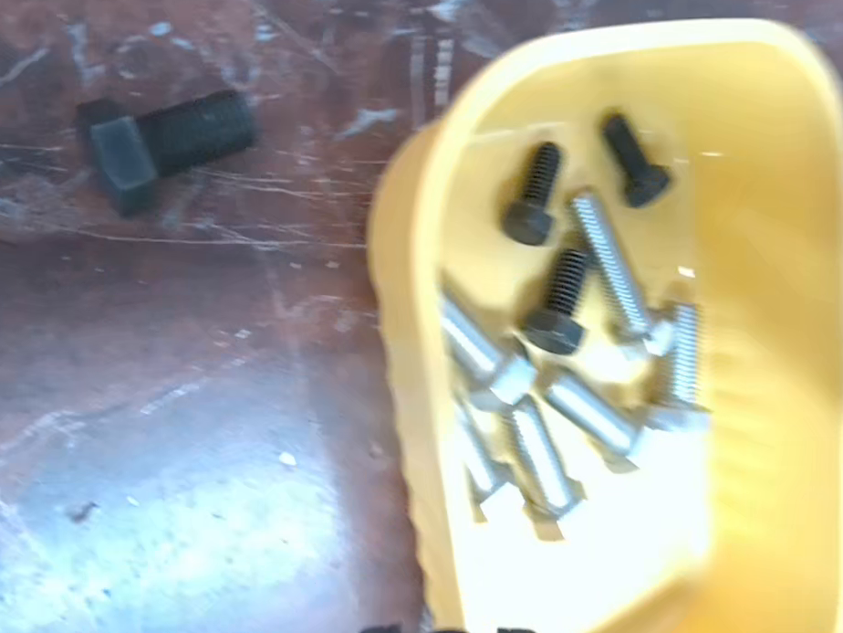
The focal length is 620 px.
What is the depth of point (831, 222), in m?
0.211
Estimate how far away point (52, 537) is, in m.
0.168
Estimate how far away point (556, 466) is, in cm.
22.5
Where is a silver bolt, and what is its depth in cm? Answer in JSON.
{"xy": [591, 216], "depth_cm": 22.3}
